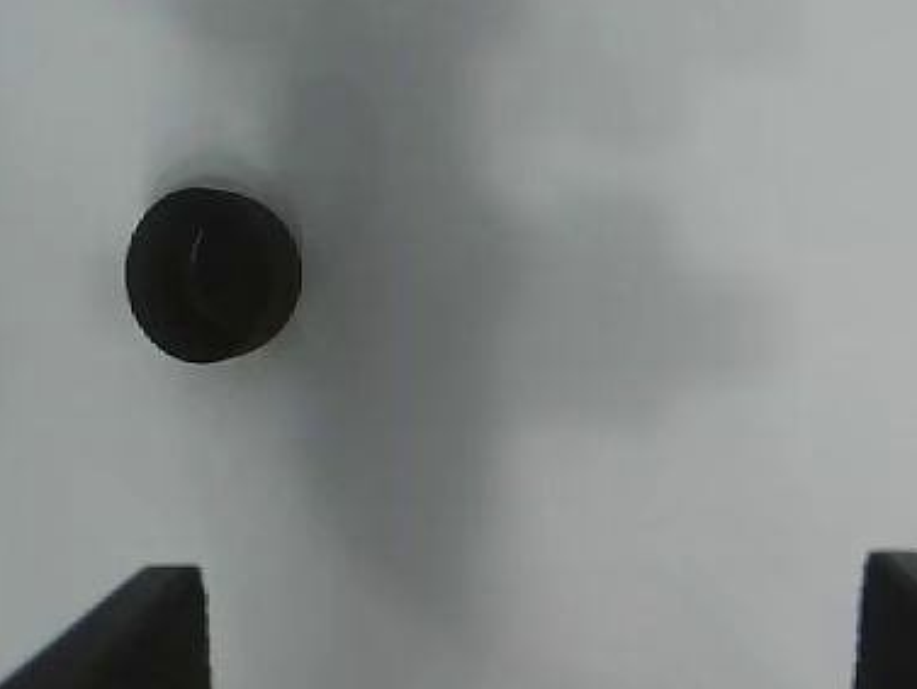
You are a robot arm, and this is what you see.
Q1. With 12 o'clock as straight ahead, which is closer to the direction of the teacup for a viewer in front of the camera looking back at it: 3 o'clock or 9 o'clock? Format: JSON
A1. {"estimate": "3 o'clock"}

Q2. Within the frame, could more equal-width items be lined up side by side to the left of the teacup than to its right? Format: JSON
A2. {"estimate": "no"}

